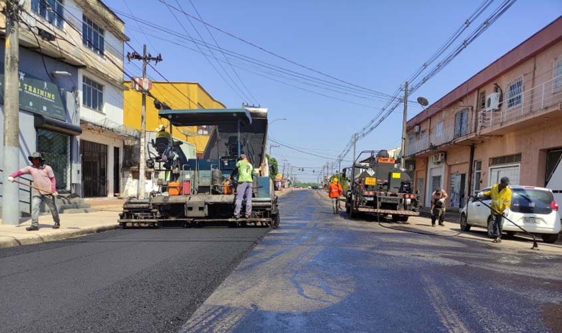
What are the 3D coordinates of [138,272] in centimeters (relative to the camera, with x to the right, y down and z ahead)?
(-192, 142, 513)

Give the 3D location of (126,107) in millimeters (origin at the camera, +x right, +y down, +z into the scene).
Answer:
(-13916, -5308, 34406)

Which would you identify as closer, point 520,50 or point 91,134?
point 520,50

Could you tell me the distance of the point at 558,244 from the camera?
10039 millimetres

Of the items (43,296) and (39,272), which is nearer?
(43,296)

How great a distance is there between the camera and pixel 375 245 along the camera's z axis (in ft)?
25.3

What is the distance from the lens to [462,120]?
73.8 feet

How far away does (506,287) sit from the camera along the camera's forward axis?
476cm

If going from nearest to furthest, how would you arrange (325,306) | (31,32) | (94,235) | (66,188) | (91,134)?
(325,306)
(94,235)
(31,32)
(66,188)
(91,134)

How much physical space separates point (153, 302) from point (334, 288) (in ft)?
6.71

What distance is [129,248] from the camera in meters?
6.86

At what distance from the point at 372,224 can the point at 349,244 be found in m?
5.28

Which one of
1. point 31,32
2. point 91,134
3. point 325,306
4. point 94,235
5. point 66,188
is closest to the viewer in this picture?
point 325,306

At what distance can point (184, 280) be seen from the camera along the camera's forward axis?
4719mm

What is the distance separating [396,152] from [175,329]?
134 feet

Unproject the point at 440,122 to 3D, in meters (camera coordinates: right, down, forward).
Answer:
(11.00, -3.00, 26.28)

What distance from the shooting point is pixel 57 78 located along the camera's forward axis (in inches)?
570

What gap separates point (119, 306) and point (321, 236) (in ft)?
18.9

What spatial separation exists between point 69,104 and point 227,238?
34.5ft

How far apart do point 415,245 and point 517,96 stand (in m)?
12.2

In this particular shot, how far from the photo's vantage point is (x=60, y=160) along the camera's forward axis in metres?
14.7

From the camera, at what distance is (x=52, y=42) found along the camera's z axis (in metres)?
13.9

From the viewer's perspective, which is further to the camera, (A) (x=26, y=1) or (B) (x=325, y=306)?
(A) (x=26, y=1)
